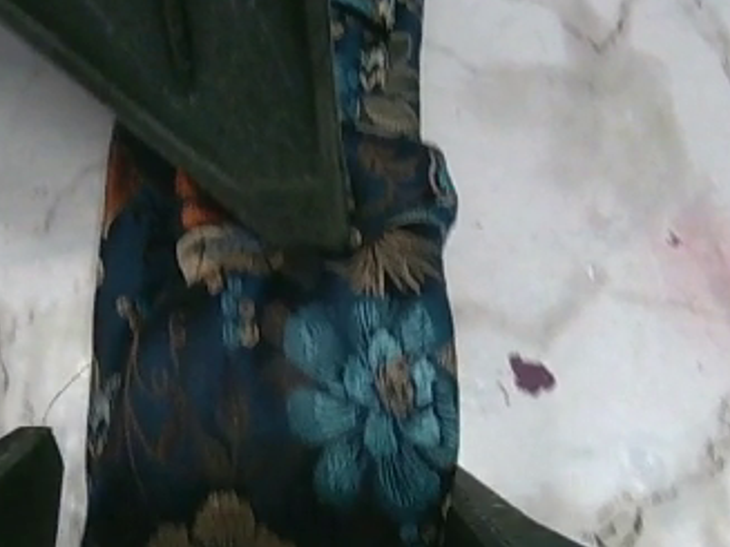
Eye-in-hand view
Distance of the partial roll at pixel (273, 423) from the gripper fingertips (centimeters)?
roughly 3.1 cm
